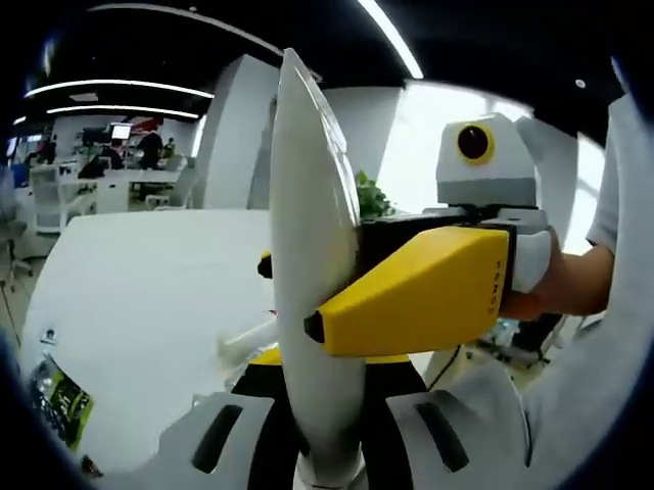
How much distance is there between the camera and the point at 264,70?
2246 mm

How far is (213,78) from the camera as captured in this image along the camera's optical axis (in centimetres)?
274.5

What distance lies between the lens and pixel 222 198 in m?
2.650

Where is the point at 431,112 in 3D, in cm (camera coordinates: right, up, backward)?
(123.2, 161.7, -208.3)

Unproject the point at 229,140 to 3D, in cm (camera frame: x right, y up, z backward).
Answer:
(-133.7, 138.0, -239.8)

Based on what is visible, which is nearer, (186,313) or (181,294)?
(186,313)

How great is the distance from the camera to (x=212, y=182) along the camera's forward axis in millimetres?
2444

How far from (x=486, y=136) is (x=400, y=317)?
5.09 inches

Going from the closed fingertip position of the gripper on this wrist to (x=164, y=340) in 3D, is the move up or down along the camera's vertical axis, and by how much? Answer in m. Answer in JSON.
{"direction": "down", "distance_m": 0.107}

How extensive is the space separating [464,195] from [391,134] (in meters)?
2.728

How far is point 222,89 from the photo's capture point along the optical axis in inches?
86.06

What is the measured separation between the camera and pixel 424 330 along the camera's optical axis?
0.149 feet

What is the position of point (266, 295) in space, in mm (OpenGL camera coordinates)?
(-152, -119, -486)

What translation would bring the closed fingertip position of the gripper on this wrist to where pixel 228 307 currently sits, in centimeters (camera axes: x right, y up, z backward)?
(-20.8, -7.8, -27.4)

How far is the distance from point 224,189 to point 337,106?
2027 mm

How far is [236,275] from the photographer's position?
1.746ft

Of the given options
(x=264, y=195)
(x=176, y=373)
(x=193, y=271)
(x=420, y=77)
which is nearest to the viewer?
(x=176, y=373)

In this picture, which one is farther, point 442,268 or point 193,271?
point 193,271

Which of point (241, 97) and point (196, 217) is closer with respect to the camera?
point (196, 217)

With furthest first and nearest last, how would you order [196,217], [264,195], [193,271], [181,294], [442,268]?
1. [264,195]
2. [196,217]
3. [193,271]
4. [181,294]
5. [442,268]

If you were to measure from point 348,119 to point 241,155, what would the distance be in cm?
157.2

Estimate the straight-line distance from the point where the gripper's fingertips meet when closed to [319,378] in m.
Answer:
0.071

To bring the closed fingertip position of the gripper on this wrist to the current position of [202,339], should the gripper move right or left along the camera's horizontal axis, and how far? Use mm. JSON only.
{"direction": "left", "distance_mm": 215}

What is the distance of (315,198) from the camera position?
0.055m

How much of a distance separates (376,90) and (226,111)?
205.2 cm

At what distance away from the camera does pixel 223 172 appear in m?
2.516

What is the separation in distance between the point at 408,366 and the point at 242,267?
57.3 cm
